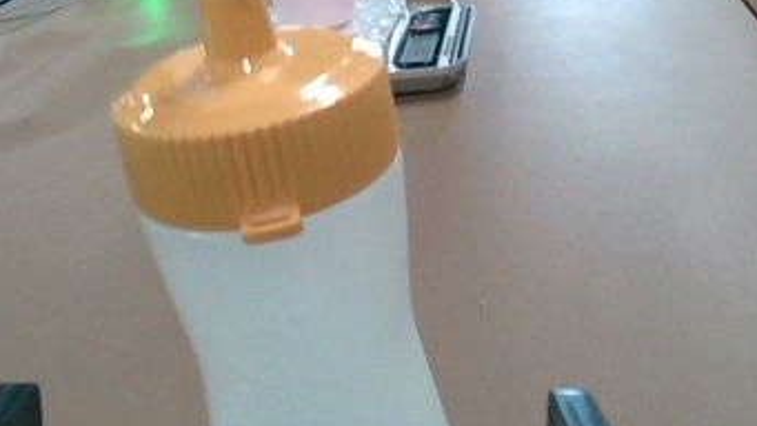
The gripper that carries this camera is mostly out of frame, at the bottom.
In a straight line, how far is the bottle near x=260, y=156 from the fingertips? Say it as you would aloud.
Six centimetres
